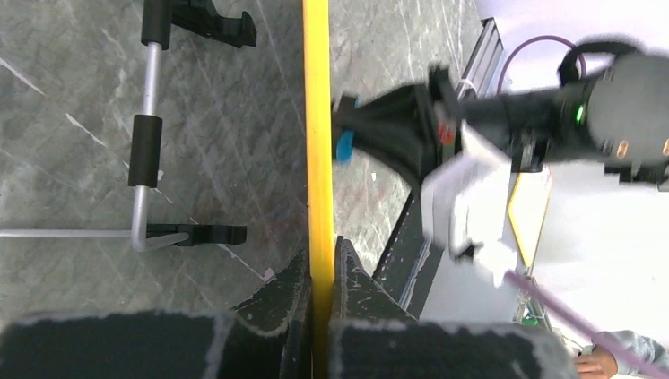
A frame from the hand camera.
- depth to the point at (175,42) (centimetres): 27.5
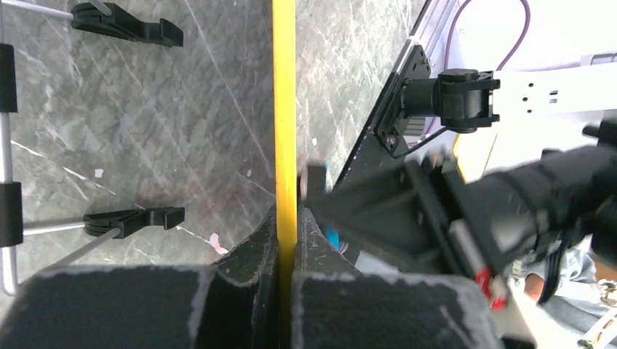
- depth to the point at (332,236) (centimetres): 21.4
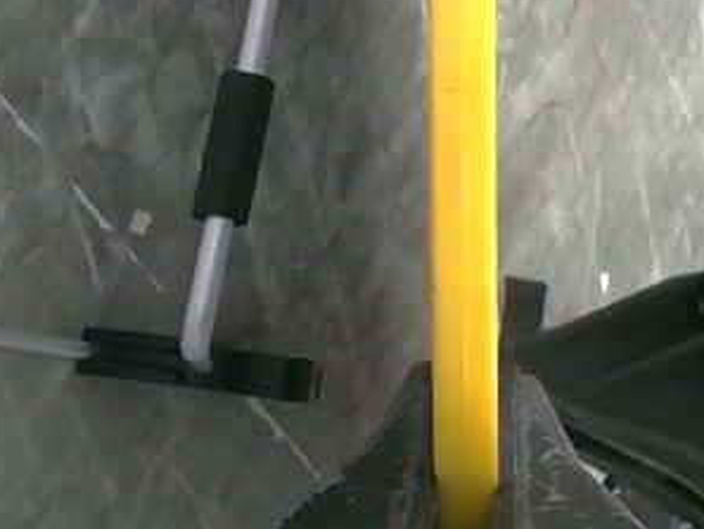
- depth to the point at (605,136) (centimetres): 47.3
